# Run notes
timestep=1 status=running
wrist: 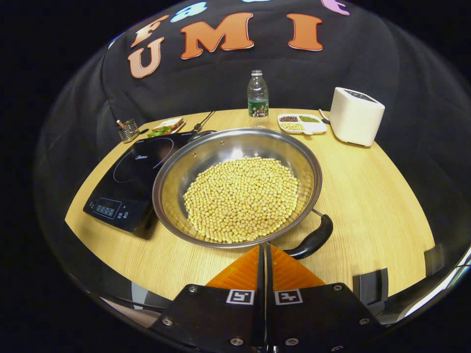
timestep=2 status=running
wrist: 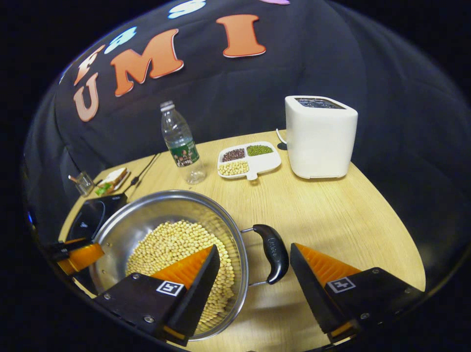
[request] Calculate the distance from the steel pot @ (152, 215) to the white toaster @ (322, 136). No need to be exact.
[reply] roughly 13 inches
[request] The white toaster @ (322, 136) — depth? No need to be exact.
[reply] roughly 9 inches
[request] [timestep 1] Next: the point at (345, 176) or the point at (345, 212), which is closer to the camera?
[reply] the point at (345, 212)
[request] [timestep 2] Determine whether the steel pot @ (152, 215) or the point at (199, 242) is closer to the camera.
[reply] the point at (199, 242)
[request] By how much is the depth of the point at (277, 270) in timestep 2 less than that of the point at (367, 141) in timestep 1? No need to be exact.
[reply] 8 inches
